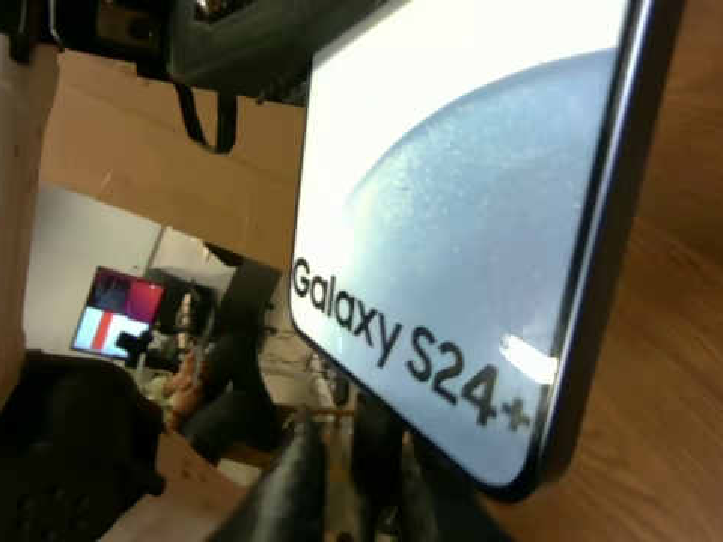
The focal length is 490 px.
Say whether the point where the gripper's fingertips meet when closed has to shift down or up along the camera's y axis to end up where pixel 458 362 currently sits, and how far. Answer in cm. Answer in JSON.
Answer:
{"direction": "up", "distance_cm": 2.2}

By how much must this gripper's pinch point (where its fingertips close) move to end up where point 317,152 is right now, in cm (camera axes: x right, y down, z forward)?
(-1.1, -5.9, 0.7)

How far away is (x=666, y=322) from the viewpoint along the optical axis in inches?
14.94

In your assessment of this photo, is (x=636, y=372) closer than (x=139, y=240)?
Yes

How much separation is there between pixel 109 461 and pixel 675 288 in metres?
0.410

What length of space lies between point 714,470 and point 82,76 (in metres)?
0.802

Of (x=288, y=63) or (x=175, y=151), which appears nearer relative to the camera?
(x=288, y=63)

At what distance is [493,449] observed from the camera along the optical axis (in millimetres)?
63

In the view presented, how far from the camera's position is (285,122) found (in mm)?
749

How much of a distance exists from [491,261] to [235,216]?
2.550 feet

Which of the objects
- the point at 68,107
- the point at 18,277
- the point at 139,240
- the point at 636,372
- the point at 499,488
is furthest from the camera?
the point at 139,240

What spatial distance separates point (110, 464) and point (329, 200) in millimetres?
225

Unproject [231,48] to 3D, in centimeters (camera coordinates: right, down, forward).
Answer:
(-2.9, -5.0, 11.0)

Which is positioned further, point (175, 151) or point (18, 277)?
point (175, 151)

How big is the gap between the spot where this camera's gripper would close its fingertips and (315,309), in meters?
0.030

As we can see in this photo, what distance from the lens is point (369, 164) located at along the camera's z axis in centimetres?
8.6

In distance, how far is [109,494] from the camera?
248 millimetres

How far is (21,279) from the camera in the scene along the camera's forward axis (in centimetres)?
22.9

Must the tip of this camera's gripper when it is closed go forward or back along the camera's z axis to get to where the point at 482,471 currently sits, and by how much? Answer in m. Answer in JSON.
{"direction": "back", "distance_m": 0.030}

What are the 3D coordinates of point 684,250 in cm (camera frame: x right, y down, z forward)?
(26.2, -1.7, 38.6)

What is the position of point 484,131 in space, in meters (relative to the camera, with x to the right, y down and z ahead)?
(0.016, -0.019, 0.065)

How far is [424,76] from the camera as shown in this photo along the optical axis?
7.5 centimetres

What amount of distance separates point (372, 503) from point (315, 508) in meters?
0.019

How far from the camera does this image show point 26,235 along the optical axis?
0.223 metres

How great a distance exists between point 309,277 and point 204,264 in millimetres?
3899

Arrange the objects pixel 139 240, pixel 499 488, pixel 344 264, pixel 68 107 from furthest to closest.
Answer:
1. pixel 139 240
2. pixel 68 107
3. pixel 344 264
4. pixel 499 488

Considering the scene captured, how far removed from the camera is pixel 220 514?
0.300 meters
